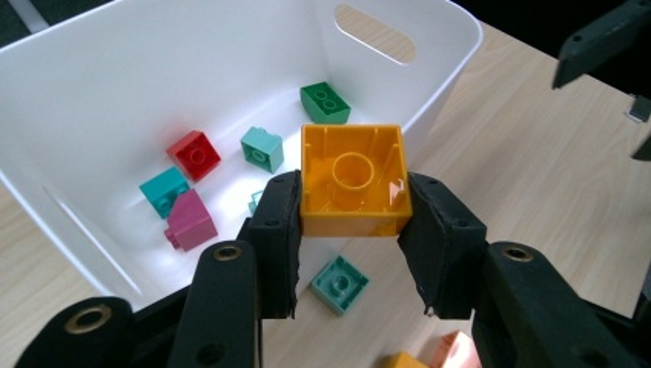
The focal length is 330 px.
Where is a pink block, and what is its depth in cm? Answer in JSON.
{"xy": [189, 223], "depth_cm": 24.2}
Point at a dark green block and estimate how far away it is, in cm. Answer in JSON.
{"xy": [327, 103], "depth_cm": 33.4}
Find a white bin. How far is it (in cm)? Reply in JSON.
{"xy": [94, 230], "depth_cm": 20.5}
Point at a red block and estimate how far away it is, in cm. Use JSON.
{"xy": [198, 154], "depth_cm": 29.0}
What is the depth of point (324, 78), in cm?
35.3
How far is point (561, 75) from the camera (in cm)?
15.4
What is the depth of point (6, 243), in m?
0.262
